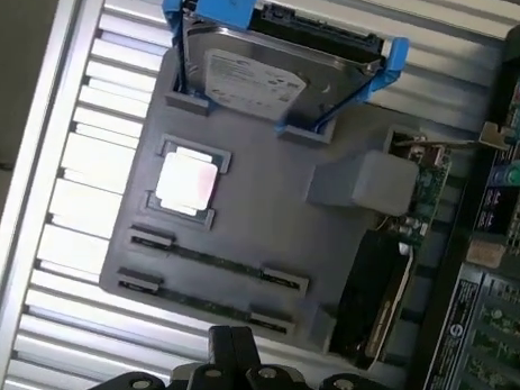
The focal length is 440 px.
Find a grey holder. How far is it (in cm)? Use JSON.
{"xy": [288, 221], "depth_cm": 36.0}
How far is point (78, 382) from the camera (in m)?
0.369
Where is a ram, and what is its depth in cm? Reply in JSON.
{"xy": [209, 260], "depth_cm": 36.0}
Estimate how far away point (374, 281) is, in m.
0.303
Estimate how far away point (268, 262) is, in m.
0.360
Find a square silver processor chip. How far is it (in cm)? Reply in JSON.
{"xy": [188, 182], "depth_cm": 34.6}
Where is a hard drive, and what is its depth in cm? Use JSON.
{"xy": [271, 76], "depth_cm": 25.4}
